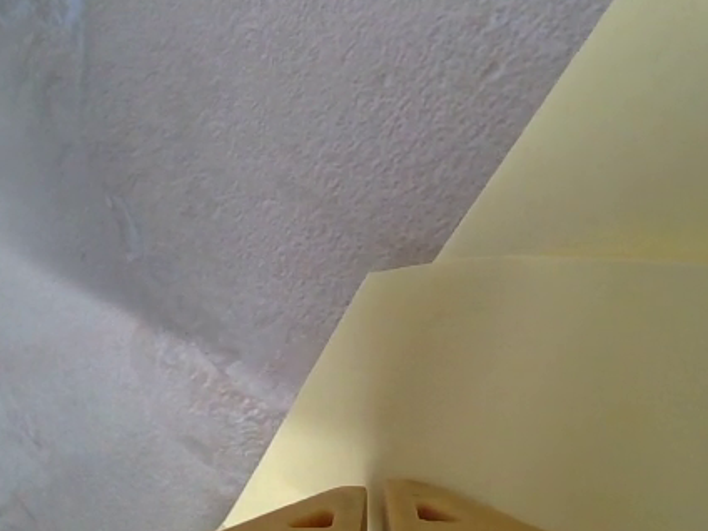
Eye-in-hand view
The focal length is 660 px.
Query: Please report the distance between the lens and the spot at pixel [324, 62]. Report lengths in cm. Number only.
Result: 8.3
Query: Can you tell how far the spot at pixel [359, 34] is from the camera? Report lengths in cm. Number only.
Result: 7.8
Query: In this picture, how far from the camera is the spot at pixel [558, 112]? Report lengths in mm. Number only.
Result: 63
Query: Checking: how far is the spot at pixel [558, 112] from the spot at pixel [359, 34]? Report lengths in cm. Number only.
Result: 2.7
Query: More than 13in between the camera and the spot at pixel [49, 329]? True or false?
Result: False
